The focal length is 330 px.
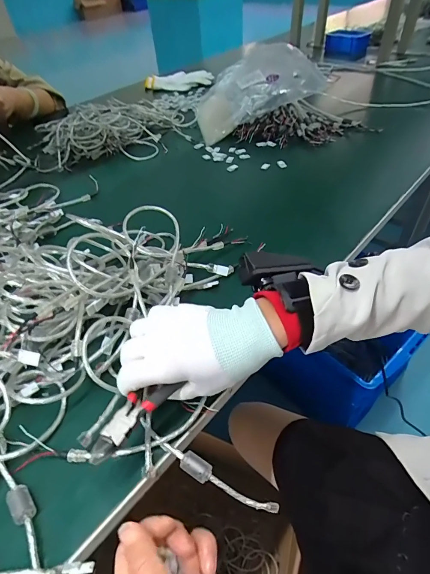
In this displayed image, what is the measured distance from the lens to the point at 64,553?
0.254m

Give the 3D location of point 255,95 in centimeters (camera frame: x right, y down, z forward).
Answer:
(9.3, -43.4, 75.3)

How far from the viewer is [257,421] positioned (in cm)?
59.7

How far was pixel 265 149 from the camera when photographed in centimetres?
71.3

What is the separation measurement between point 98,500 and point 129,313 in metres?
0.175

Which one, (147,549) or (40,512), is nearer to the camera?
(147,549)

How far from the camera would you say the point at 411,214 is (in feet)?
4.273

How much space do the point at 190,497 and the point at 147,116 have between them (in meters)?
0.974

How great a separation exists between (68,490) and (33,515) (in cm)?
2.8

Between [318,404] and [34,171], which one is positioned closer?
[34,171]

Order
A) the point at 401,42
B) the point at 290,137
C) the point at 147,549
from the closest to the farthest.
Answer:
the point at 147,549 < the point at 290,137 < the point at 401,42

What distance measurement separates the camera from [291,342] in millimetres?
279

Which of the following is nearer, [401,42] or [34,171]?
[34,171]

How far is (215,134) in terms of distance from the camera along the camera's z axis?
29.24 inches

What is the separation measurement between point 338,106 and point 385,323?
694mm

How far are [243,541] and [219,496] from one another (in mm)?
113

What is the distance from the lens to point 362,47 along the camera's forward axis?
1.088 metres

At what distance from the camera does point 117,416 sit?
0.274 meters

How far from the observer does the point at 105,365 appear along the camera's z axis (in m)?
0.353

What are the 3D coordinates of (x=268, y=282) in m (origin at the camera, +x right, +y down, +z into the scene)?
(0.050, -0.004, 0.311)

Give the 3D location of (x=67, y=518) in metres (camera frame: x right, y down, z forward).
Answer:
(-0.120, 0.188, 0.271)

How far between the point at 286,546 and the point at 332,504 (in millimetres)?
477

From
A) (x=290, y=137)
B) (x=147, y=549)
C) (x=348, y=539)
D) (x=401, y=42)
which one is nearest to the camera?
(x=147, y=549)
